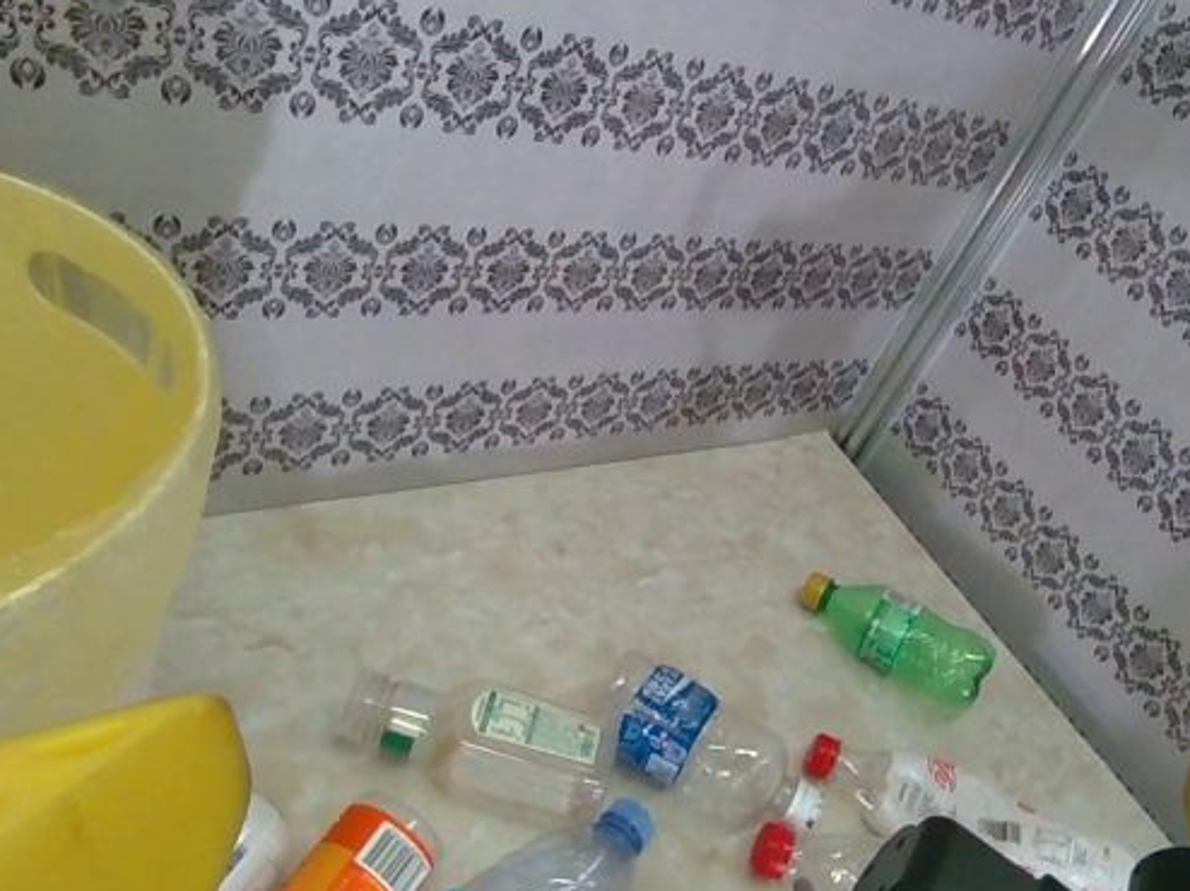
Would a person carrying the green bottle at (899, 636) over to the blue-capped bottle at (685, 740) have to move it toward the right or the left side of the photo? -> Left.
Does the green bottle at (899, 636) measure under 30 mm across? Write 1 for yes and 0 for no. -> 0
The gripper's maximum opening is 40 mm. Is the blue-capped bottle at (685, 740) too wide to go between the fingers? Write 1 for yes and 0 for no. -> 1
